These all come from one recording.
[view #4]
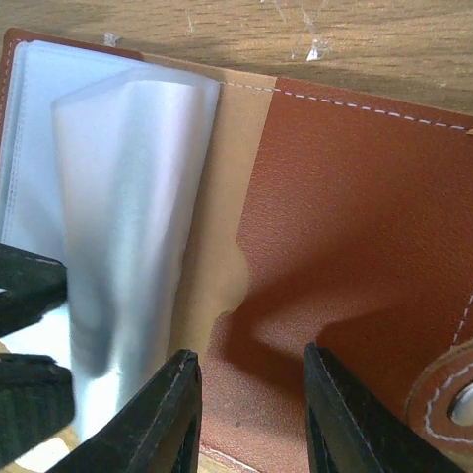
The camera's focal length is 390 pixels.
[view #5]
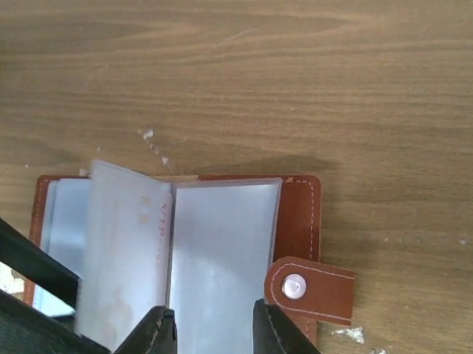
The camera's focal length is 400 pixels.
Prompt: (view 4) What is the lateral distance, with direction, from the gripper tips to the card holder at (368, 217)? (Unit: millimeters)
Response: 26 millimetres right.

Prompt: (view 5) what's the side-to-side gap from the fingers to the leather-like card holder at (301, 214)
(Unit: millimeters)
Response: 38 millimetres right.

